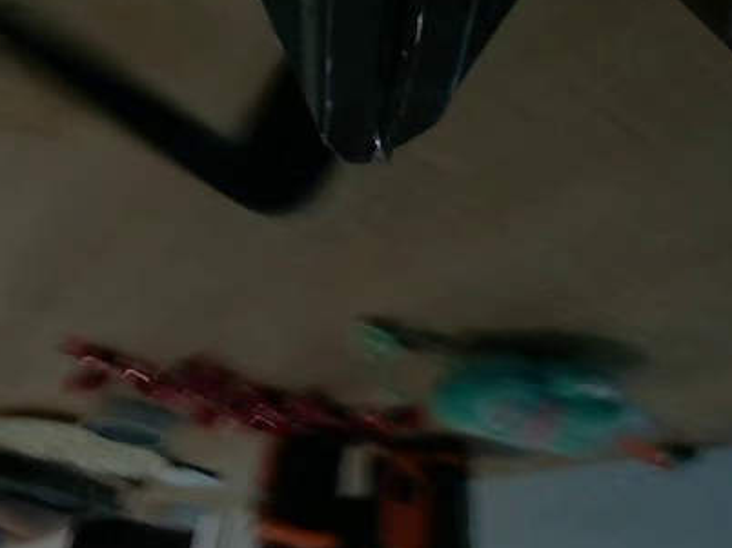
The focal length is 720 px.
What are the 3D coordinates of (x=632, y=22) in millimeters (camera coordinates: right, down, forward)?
(75, -71, 207)

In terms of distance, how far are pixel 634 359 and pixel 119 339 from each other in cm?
31.1

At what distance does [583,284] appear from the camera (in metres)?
0.346

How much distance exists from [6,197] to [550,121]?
0.233 m

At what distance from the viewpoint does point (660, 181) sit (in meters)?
0.271

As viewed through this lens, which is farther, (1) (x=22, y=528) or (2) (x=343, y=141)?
(1) (x=22, y=528)

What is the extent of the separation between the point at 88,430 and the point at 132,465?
5.29 inches

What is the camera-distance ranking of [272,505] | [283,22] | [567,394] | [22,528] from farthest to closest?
[22,528]
[272,505]
[567,394]
[283,22]

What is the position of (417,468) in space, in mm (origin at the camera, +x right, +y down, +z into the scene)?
(43, 164, 625)

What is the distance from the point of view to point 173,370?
50.7 cm

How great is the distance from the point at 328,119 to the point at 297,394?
45.7 cm

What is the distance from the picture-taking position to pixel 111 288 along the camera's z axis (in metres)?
0.392

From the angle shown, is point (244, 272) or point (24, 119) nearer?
point (24, 119)

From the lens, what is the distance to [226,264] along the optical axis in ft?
1.156

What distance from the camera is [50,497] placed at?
2.859ft

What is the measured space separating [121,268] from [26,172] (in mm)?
87

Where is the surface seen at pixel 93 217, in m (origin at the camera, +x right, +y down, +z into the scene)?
(-0.124, -0.026, 0.321)

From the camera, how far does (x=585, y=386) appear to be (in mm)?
412

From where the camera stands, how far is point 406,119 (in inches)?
3.43

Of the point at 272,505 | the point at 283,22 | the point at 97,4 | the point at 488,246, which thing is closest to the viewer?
the point at 283,22

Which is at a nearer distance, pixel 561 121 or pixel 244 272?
pixel 561 121

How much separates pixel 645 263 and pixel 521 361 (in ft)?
0.354

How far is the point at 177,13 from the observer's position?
8.26 inches
